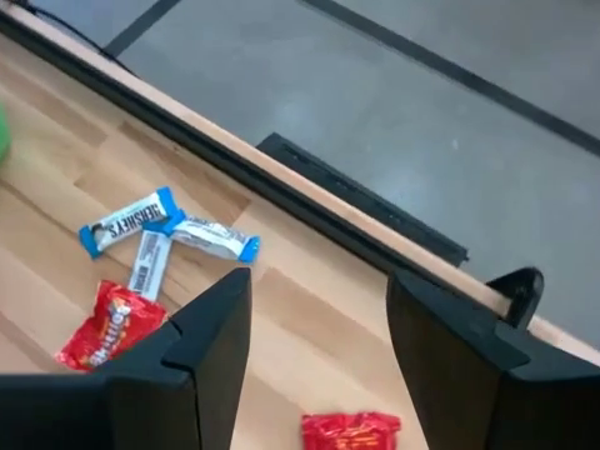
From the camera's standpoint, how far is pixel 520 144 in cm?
143.5

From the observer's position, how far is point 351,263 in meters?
0.388

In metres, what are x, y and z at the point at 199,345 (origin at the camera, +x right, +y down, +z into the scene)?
(-0.016, 0.020, 0.066)

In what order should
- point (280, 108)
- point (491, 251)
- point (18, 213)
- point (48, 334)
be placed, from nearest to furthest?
point (48, 334), point (18, 213), point (491, 251), point (280, 108)

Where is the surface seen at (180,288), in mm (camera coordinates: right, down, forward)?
(-111, 58, 375)

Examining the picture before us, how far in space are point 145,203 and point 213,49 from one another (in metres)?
1.345

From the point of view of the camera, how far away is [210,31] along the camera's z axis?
1589mm

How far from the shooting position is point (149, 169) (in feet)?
1.373

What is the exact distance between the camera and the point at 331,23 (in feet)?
5.322

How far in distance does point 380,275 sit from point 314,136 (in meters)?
1.091

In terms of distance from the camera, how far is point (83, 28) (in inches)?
62.20

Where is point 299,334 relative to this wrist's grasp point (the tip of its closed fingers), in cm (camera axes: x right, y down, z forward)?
(-0.9, 7.9, 25.4)

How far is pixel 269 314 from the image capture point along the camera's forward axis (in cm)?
36.9

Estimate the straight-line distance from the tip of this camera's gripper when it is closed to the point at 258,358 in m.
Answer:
0.269

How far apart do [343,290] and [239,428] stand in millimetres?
146

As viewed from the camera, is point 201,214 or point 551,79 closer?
point 201,214

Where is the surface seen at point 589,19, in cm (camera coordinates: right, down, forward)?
(117.8, -83.8, 166.7)

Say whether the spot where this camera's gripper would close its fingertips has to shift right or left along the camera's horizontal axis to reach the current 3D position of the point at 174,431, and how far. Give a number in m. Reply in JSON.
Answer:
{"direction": "left", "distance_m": 0.025}

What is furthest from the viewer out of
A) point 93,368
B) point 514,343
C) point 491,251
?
point 491,251

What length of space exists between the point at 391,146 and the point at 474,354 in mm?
1407

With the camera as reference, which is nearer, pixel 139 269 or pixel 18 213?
pixel 139 269

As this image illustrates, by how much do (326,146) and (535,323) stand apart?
1.105 m

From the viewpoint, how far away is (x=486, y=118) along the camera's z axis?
1.472 metres

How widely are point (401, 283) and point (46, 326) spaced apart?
0.373 metres

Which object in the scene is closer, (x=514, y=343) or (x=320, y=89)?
(x=514, y=343)

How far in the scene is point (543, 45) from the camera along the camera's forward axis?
1.609m

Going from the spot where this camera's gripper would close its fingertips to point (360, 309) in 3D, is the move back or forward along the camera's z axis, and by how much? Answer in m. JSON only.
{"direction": "forward", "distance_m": 0.263}
